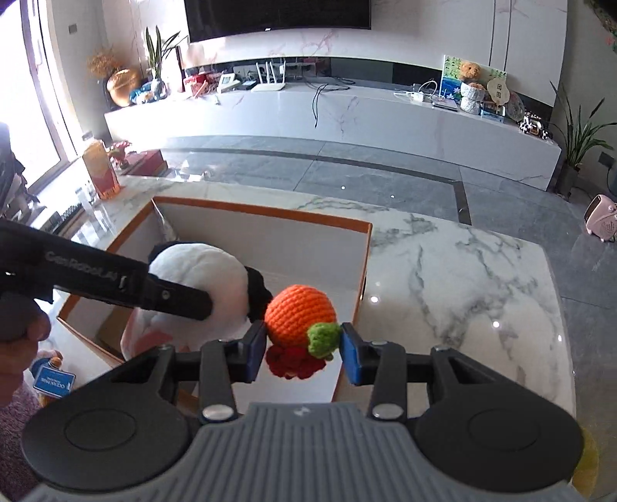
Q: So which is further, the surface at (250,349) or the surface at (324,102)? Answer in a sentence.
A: Checking the surface at (250,349) against the surface at (324,102), the farther from the camera turns out to be the surface at (324,102).
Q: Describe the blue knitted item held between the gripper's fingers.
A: The knitted item between the gripper's fingers is not blue but mostly orange, with red and green parts.
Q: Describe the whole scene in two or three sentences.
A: A black gripper holds an orange, red and green knitted item over an open white box with brown edges, which has a white plush-like object in it. The box sits on a marble-patterned table with some small items along its left side. Behind it are a grey tiled floor, a long white console with assorted items on it, and potted plants.
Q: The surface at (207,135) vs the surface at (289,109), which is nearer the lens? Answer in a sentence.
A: Of the two, the surface at (207,135) and the surface at (289,109), the one nearest the camera is the surface at (289,109).
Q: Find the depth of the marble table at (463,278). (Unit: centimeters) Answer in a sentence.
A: The marble table at (463,278) is at a depth of 46 cm.
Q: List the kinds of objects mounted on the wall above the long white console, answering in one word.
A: Television
